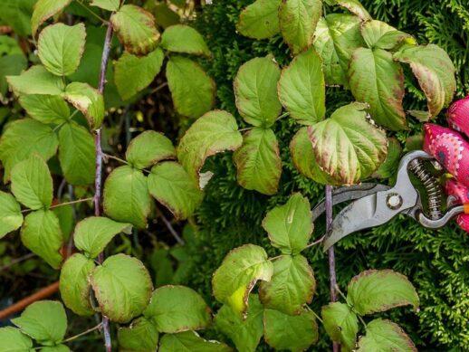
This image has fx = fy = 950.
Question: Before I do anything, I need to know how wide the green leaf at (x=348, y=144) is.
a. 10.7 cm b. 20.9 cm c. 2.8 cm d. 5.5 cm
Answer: d

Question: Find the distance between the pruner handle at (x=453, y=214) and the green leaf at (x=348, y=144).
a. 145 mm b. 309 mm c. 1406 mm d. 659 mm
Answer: a

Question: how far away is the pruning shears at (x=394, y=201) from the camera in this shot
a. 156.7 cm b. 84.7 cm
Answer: b

